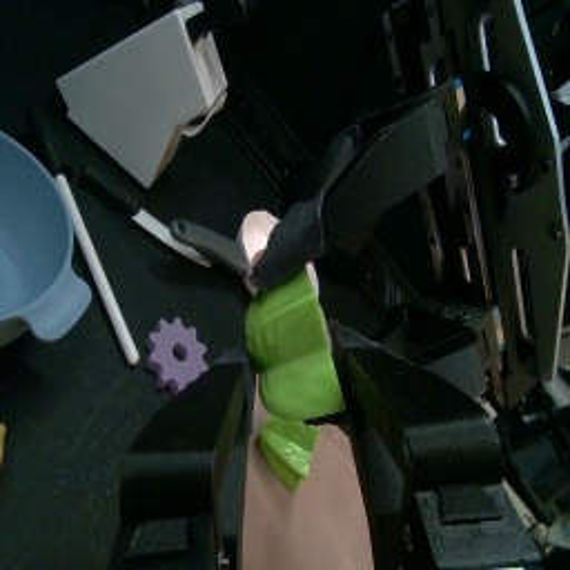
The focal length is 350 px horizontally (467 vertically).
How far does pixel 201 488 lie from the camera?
0.069m

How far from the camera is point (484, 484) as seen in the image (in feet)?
0.235

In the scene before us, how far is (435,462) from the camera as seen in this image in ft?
0.232

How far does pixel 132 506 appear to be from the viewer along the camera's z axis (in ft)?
0.226
